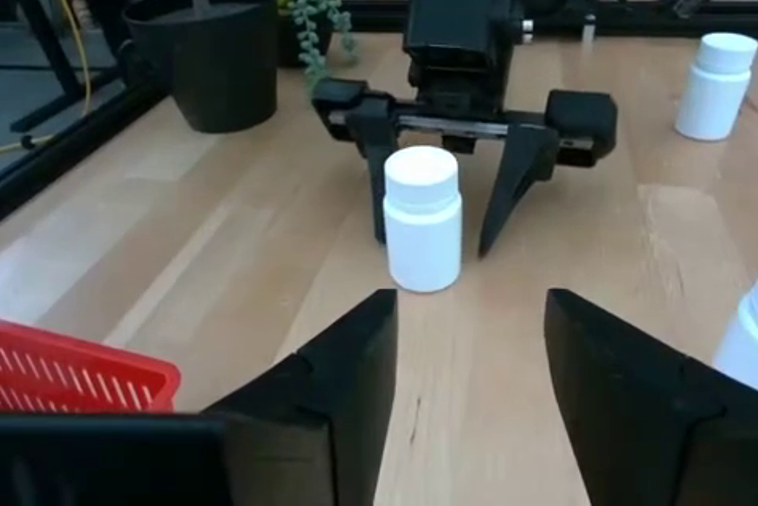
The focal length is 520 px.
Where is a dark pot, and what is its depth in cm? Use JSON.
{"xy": [211, 53], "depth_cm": 38.3}
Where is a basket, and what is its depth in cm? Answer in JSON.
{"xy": [24, 369], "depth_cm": 19.7}
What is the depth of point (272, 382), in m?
0.065
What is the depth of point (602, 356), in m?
0.077
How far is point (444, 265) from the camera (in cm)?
26.7
